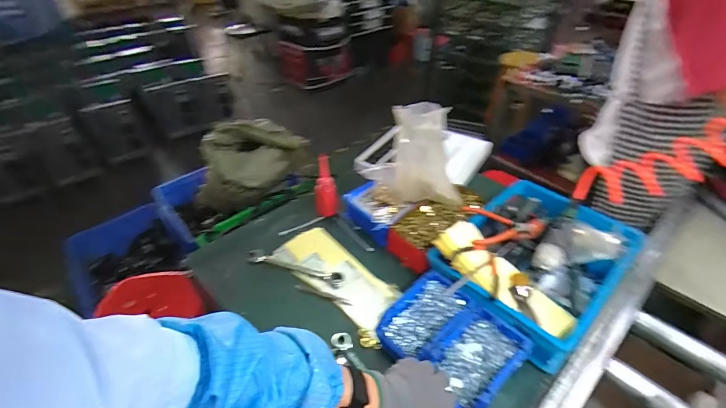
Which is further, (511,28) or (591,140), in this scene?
(511,28)

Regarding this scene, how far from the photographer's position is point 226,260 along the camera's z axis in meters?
0.78

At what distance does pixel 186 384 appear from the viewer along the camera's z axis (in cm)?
27.4

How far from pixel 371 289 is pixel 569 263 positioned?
0.39m

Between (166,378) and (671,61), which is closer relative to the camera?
(166,378)

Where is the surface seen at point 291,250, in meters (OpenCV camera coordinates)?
(-0.163, 0.106, 0.807)

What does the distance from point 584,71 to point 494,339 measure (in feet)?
4.39

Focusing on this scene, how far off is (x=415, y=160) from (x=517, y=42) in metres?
2.00

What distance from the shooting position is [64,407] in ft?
0.63

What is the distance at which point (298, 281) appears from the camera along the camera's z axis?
0.74 m

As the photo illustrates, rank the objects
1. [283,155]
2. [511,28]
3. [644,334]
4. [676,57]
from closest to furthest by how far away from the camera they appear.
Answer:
[644,334]
[676,57]
[283,155]
[511,28]

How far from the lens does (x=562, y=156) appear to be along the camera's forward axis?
166.9 centimetres

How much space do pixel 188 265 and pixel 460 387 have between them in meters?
0.61

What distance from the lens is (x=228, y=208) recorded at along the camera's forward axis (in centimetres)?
162.6

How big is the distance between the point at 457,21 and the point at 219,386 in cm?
247.4

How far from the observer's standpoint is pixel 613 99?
3.018 ft

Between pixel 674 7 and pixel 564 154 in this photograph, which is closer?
pixel 674 7

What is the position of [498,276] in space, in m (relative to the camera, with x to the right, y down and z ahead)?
(0.249, 0.133, 0.648)

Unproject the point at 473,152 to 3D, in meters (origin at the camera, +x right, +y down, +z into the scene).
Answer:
(0.332, -0.154, 1.063)

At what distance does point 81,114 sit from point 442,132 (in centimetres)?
214.0

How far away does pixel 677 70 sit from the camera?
2.519ft

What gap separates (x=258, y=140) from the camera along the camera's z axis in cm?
147.9

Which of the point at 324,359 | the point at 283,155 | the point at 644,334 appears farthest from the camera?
the point at 283,155
